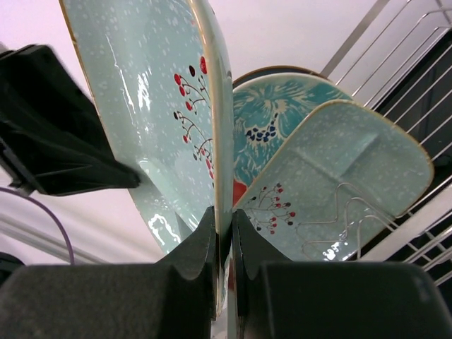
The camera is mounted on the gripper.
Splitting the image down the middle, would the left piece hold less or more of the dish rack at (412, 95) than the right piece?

less

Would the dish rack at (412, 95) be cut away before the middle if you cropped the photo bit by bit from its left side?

no

